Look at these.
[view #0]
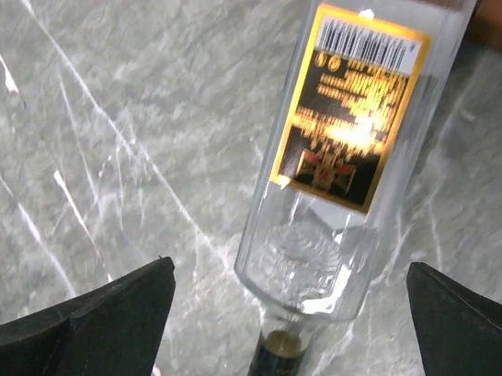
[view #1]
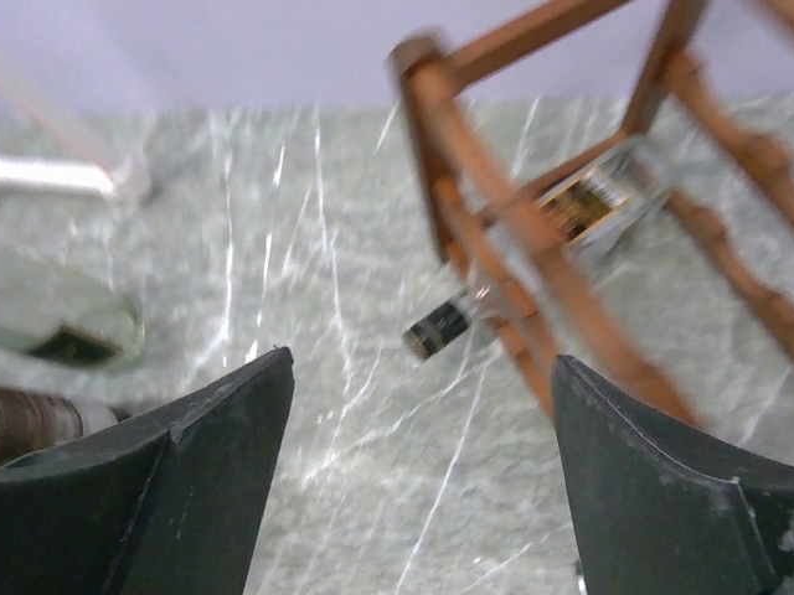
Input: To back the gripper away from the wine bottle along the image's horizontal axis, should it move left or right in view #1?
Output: Right.
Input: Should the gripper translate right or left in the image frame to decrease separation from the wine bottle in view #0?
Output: Right.
